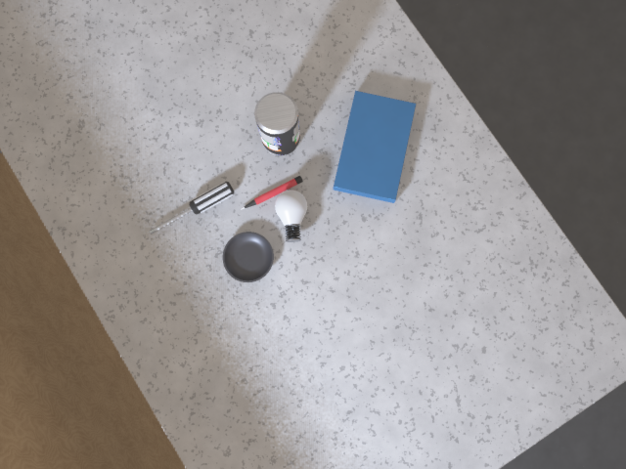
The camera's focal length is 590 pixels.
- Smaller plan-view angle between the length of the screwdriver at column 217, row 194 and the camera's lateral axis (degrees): 30
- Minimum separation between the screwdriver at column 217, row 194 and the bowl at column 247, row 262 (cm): 6.1
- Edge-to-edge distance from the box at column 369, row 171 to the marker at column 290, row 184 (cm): 5.2
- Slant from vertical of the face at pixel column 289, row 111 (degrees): 90
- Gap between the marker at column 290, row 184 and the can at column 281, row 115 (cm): 4.2
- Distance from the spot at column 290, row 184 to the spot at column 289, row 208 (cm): 6.3
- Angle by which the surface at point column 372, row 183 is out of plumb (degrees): 90
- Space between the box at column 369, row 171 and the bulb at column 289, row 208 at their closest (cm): 5.0
